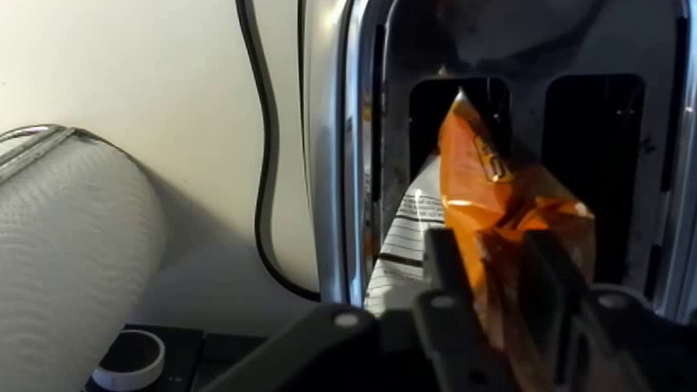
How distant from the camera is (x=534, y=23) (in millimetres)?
225

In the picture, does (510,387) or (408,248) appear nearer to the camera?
(510,387)

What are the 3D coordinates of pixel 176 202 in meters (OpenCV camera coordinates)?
(-0.112, 0.004, 0.443)

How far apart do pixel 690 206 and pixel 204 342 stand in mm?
316

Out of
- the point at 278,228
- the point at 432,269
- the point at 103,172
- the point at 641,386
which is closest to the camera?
the point at 641,386

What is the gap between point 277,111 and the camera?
16.60 inches

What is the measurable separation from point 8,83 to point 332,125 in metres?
0.271

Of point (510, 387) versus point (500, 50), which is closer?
point (510, 387)

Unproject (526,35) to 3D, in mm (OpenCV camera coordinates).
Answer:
(61, -55, 227)

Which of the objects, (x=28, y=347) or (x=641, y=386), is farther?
(x=28, y=347)

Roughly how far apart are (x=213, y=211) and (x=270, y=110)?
8.0 centimetres

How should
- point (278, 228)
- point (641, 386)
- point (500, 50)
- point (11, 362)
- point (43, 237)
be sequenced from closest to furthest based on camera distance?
point (641, 386), point (500, 50), point (11, 362), point (43, 237), point (278, 228)

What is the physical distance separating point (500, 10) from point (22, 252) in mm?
226

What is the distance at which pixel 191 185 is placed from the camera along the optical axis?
0.439 meters

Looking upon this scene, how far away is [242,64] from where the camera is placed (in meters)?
0.412

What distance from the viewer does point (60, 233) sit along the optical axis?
13.00 inches

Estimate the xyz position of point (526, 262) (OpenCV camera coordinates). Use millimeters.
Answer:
(45, 17, 167)

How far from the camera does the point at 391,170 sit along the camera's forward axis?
244mm

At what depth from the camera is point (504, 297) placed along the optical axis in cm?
17.1

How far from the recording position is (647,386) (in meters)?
0.094

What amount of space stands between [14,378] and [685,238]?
0.264 metres

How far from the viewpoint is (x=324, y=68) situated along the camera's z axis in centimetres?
24.1

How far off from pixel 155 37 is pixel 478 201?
0.278m
